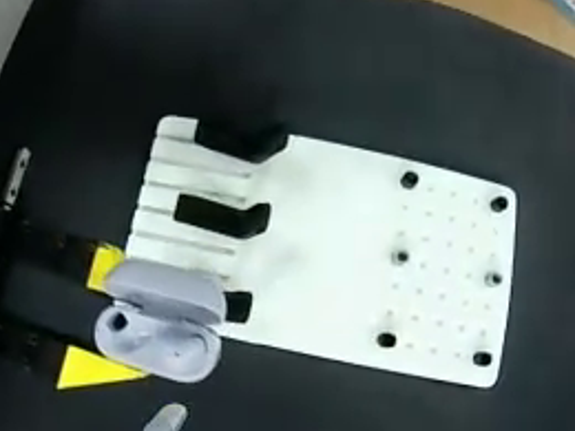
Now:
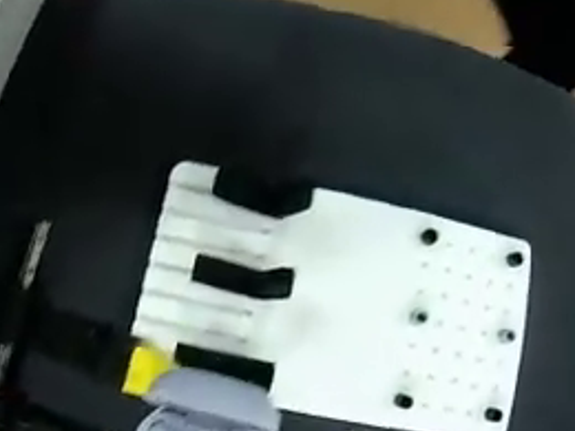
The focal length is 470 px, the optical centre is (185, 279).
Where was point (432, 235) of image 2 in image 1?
[412, 179]
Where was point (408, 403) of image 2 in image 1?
[391, 342]
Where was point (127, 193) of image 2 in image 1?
[117, 145]
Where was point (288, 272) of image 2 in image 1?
[264, 208]
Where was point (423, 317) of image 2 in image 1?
[405, 257]
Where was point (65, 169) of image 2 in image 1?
[60, 126]
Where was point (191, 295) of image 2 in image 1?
[176, 235]
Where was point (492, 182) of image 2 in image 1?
[473, 130]
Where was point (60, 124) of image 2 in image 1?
[57, 87]
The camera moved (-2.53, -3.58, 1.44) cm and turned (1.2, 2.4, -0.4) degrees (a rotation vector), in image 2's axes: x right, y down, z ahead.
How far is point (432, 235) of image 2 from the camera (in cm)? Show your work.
Match in image 1: (412, 179)
Lens distortion: too large to triangulate
Depth ~ 30.6 cm
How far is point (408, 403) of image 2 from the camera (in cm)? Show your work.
Match in image 1: (391, 342)
Lens distortion: too large to triangulate
Depth ~ 28.9 cm
